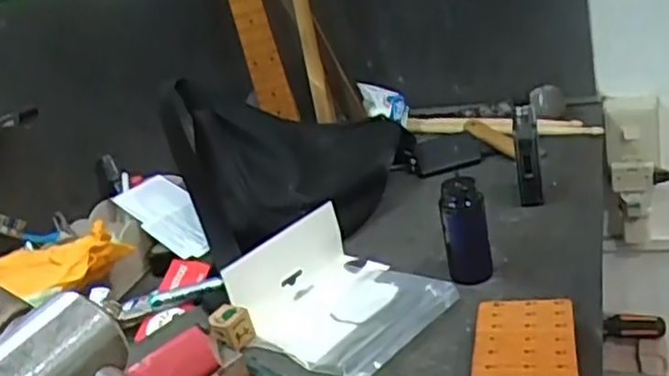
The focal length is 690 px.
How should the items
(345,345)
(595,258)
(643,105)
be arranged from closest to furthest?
(345,345) → (595,258) → (643,105)

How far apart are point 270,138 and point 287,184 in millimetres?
59

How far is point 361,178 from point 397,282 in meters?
0.201

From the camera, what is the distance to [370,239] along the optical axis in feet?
2.461

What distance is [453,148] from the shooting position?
0.955 metres

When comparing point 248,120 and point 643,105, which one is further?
point 643,105

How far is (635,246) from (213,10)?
2.530 feet

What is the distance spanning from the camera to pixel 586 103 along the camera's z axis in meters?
1.022

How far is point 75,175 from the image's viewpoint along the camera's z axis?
0.862m

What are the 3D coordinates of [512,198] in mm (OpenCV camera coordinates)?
(211, 12, 815)

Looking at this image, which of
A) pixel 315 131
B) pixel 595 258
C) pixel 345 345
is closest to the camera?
pixel 345 345

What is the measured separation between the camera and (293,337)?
69.7cm

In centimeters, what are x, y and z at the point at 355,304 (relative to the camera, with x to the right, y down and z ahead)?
(2.1, 11.7, 68.8)

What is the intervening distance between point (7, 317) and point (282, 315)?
48.8 cm

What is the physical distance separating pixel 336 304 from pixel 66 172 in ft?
1.263

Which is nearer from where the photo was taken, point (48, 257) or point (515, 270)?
point (515, 270)

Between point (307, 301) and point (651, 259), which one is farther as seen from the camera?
point (651, 259)

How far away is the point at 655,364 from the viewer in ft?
3.274

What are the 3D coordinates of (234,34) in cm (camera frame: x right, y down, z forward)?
(-16.6, -25.3, 113.8)

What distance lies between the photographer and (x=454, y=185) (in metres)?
0.619

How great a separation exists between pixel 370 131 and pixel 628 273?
0.514 m

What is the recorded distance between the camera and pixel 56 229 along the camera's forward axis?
783 millimetres

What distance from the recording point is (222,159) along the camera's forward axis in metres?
0.767
